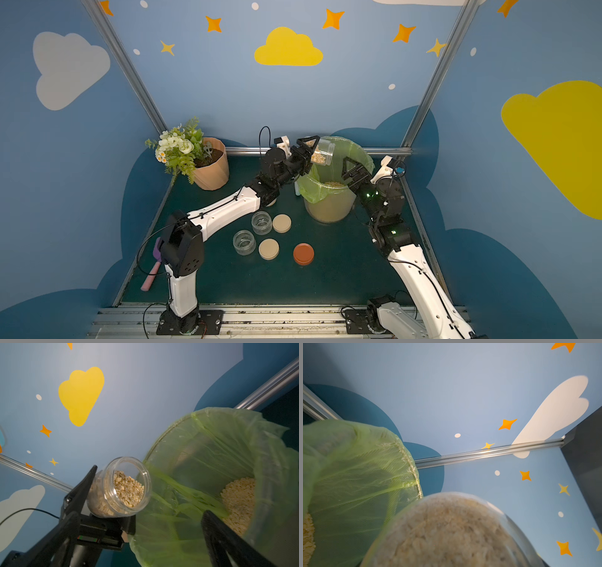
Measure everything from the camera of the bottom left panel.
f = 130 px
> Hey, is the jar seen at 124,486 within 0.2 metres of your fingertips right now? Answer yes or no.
yes
